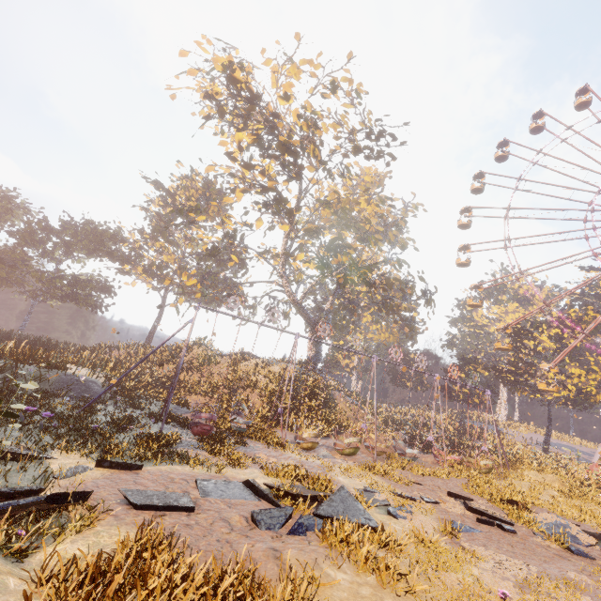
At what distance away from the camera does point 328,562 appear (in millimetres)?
5656

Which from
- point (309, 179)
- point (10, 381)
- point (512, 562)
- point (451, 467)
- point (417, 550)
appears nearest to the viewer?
point (417, 550)

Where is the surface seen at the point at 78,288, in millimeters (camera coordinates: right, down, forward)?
(-29632, -1566, 40094)

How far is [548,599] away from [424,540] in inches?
102

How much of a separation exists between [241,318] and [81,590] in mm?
13392

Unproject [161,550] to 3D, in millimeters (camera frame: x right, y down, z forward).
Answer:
(-2391, 4291, 5152)

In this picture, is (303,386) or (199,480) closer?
(199,480)

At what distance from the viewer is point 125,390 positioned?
18.1 m

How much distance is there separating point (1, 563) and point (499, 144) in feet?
179

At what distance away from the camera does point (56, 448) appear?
28.8 ft

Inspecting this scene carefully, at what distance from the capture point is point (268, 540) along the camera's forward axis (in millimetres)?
6496

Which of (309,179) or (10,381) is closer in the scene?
(10,381)

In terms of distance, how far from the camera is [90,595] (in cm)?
379

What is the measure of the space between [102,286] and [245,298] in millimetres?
25352

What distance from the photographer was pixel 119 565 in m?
4.51

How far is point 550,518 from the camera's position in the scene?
41.7 feet

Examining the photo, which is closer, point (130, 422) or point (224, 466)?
point (224, 466)

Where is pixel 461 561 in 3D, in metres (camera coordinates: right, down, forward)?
(3.84, 6.21, 7.16)

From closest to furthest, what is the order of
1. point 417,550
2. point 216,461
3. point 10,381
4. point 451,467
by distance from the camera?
point 417,550 → point 216,461 → point 10,381 → point 451,467

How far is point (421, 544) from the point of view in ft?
25.3

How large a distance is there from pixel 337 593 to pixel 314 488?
539 centimetres

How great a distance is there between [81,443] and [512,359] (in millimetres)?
88813

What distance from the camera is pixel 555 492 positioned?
1986 cm
